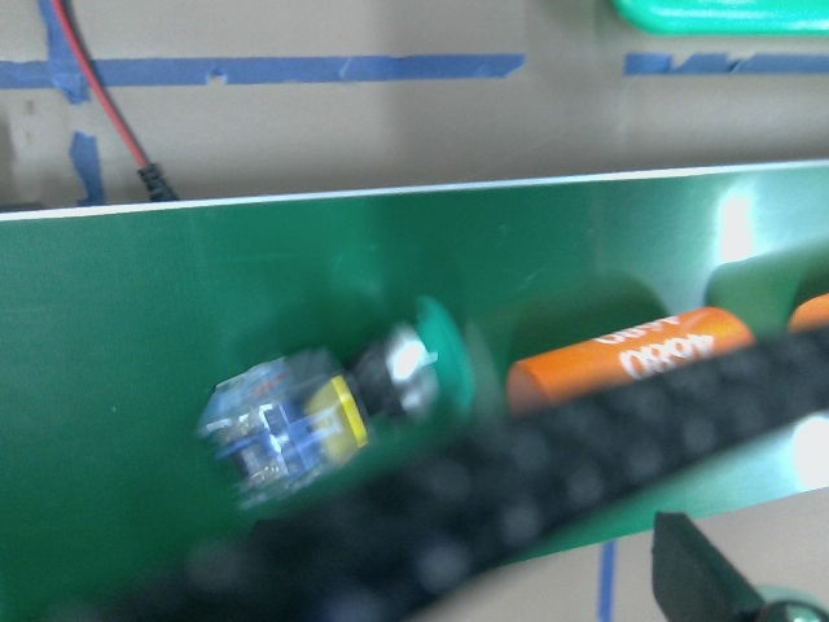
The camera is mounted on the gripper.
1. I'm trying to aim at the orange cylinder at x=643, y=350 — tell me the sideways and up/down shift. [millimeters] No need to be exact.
Shift 70 mm right and 37 mm up.
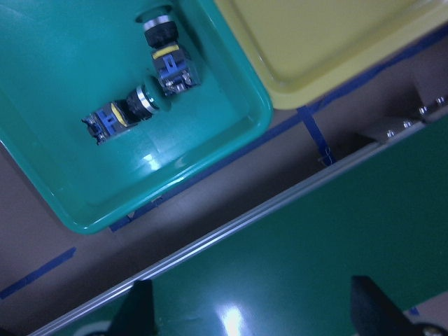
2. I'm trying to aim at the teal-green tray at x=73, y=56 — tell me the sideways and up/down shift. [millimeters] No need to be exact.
Shift 164 mm left and 150 mm up.
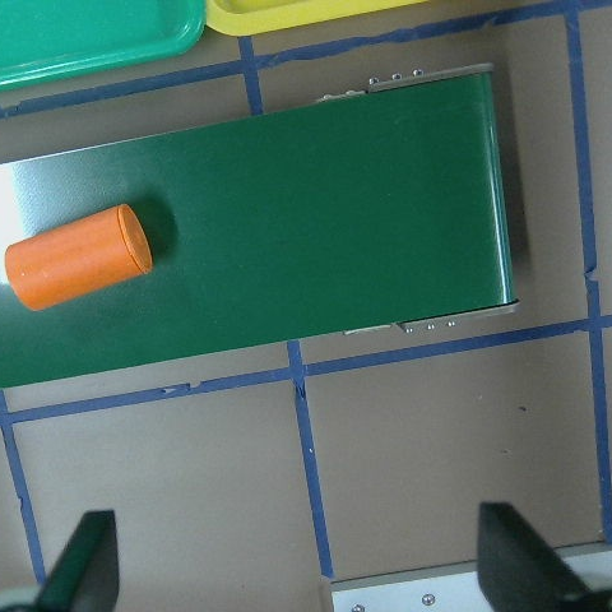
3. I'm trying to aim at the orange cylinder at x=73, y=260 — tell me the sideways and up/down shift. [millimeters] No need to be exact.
Shift 122 mm left and 62 mm up.
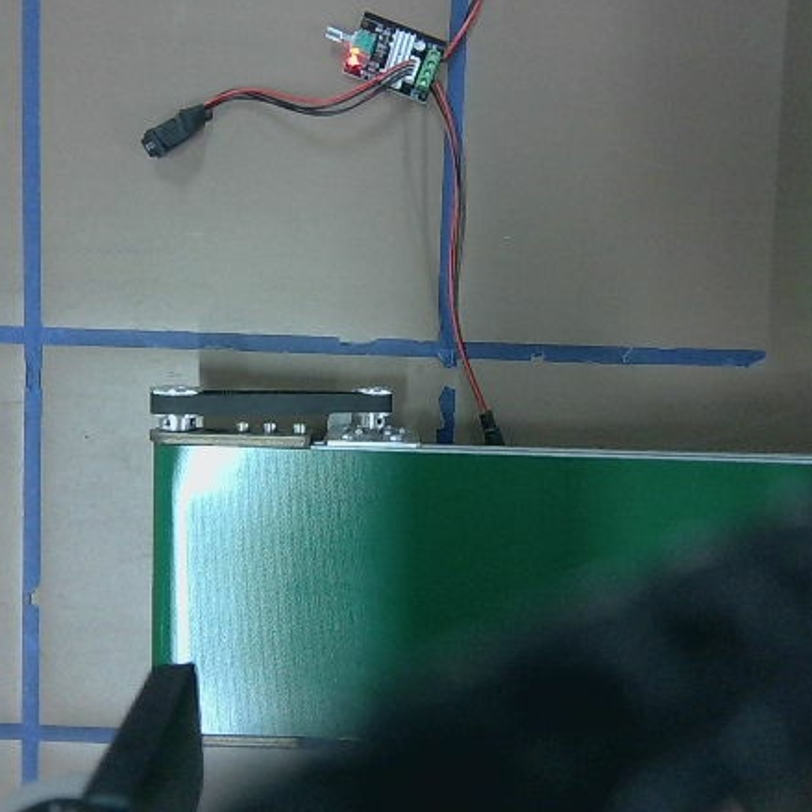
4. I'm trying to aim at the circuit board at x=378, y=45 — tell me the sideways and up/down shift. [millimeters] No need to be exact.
Shift 20 mm left and 202 mm up.
